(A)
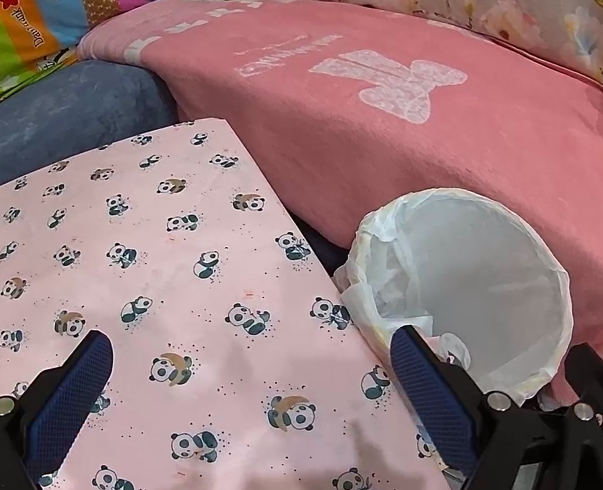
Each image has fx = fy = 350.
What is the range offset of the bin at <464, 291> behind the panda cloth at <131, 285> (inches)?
6.0 in

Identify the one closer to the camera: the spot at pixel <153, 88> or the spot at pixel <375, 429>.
The spot at pixel <375, 429>

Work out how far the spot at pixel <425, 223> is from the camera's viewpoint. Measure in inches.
15.7 in

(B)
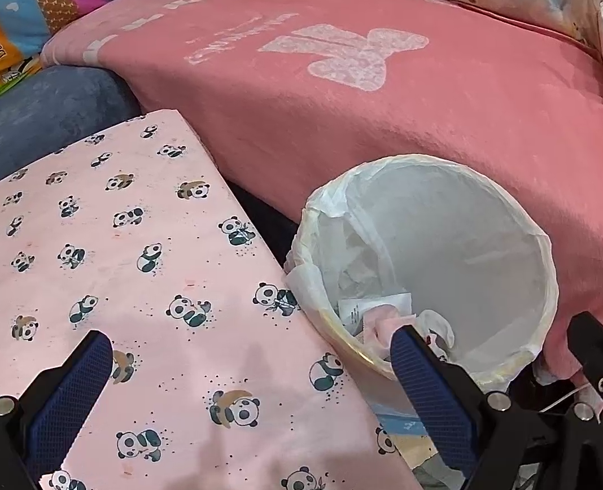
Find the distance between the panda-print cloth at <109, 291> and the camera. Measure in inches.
10.8 in

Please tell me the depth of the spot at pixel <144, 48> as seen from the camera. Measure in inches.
21.7 in

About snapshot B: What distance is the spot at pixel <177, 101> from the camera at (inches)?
21.9 in

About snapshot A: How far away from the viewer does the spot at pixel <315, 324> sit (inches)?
11.2 in

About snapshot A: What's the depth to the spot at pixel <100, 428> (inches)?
8.3 in

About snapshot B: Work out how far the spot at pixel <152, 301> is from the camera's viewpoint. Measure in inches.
10.6 in

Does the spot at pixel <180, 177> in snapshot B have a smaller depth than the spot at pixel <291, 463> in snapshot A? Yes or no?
No

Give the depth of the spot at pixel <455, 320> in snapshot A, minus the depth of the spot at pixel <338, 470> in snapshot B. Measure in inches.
11.4 in

